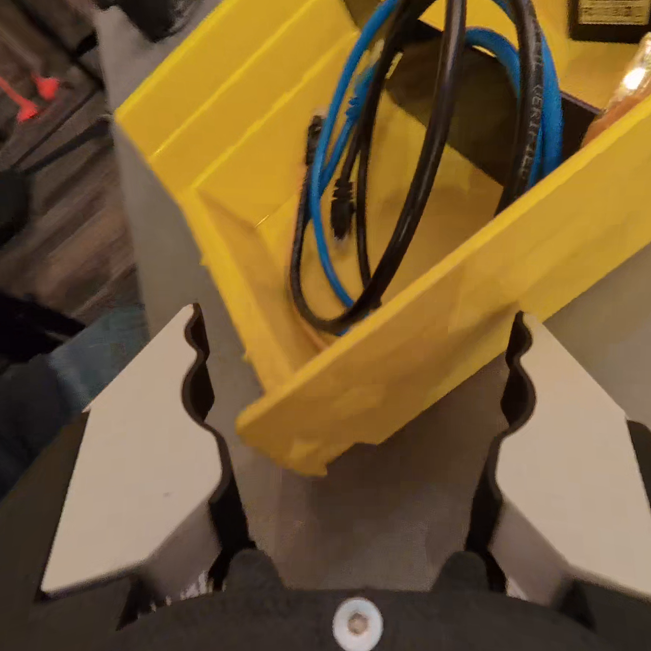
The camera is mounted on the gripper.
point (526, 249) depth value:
11.5 centimetres
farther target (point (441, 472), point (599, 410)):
Point (441, 472)
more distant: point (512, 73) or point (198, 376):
Point (512, 73)
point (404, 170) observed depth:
24.7 centimetres
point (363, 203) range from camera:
23.0 centimetres
